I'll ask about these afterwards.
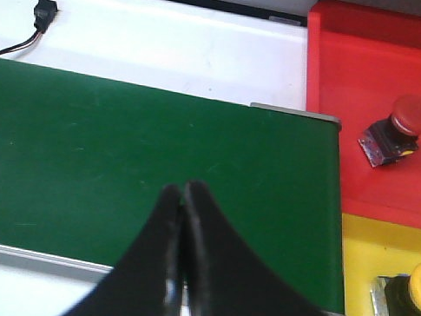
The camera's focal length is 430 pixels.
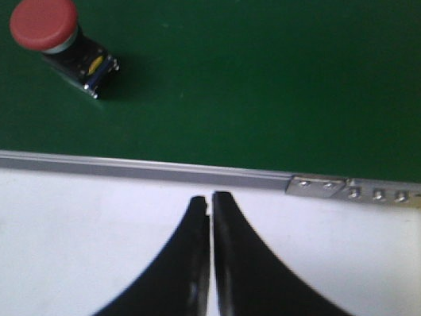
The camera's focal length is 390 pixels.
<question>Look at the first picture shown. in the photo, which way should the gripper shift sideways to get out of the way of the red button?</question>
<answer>left</answer>
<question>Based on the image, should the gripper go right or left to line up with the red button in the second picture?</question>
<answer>left</answer>
